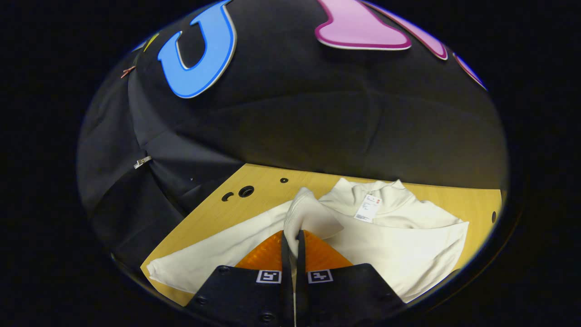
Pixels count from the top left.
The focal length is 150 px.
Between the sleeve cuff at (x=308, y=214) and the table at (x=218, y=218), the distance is 31.0 cm.
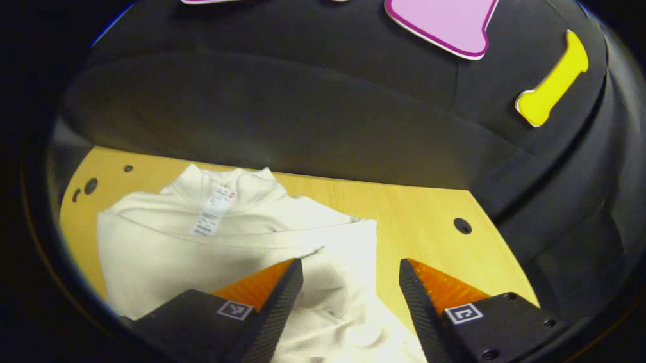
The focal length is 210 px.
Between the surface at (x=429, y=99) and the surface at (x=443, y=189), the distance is 35.4 cm.
